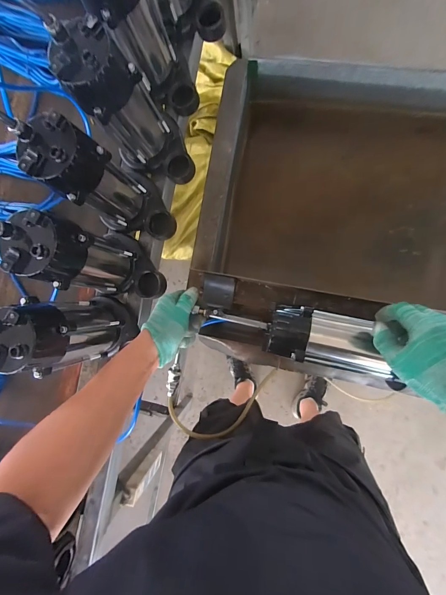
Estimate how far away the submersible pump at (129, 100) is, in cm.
46.3
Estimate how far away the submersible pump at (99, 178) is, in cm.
46.6
